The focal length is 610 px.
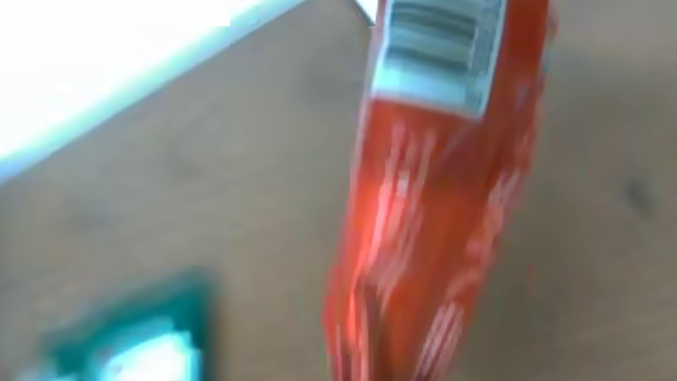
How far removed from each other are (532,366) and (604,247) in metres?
0.065

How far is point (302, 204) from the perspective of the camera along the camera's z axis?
0.352 metres

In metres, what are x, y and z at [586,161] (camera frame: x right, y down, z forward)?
(0.122, -0.014, 0.297)

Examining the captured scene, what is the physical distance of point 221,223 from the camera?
1.212 ft

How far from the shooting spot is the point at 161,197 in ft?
1.308

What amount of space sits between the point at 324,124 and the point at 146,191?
0.129 meters

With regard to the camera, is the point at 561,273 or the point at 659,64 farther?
the point at 659,64

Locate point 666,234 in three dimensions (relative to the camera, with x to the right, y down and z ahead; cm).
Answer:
(14.7, 2.0, 26.7)

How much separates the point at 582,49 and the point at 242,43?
8.87 inches

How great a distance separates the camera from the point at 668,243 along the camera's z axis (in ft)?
0.868

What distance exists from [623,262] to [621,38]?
125 millimetres

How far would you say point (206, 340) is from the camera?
0.335m

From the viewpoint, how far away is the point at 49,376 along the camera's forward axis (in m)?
0.367

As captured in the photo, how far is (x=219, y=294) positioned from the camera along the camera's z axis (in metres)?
0.347

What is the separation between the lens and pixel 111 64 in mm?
480

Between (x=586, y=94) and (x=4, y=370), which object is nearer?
(x=586, y=94)

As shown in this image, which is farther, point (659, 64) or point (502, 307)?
point (659, 64)
